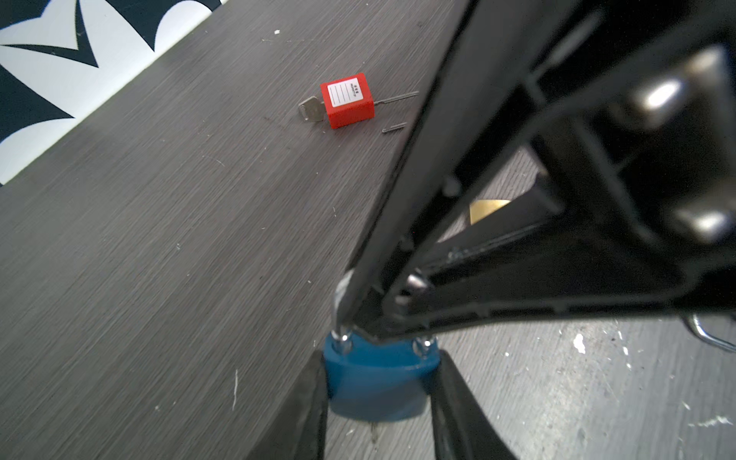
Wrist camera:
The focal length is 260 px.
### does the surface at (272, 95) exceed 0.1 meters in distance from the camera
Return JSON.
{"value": true}

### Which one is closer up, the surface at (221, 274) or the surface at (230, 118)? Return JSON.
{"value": "surface at (221, 274)"}

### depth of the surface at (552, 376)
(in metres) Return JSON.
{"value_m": 0.172}

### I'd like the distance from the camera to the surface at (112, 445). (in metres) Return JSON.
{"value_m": 0.177}

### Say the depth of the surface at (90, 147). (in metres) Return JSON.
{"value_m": 0.280}

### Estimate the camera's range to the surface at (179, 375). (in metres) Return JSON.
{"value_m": 0.190}

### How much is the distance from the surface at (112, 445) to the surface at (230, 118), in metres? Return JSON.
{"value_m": 0.268}

